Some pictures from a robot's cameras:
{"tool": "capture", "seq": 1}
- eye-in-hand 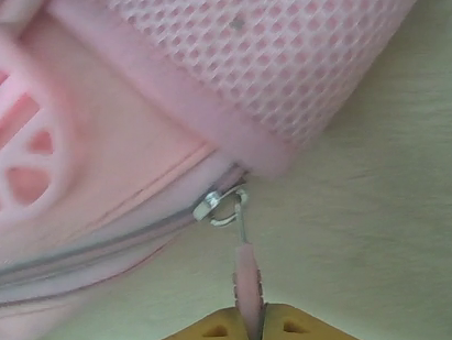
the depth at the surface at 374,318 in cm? Around 12.1 centimeters
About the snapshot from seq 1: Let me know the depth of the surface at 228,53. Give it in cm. Around 10.1 centimeters
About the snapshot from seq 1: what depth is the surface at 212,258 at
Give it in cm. Around 14.2 centimeters
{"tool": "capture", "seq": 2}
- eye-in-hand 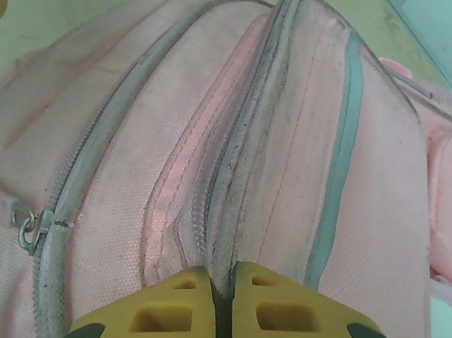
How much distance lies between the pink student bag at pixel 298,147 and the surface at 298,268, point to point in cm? Around 4.7 centimeters
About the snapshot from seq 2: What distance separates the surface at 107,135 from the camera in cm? Around 11.8 centimeters
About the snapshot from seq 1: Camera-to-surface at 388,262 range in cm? Around 12.1 centimeters
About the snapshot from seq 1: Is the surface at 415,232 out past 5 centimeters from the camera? Yes
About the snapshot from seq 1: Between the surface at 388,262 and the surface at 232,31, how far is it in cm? Around 7.7 centimeters
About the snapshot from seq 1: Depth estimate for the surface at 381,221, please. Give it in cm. Around 12.2 centimeters
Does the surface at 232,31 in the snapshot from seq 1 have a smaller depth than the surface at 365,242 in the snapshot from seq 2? Yes
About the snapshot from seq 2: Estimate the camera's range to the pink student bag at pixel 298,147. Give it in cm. Around 14.4 centimeters
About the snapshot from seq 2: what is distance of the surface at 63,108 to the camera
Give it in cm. Around 14.0 centimeters
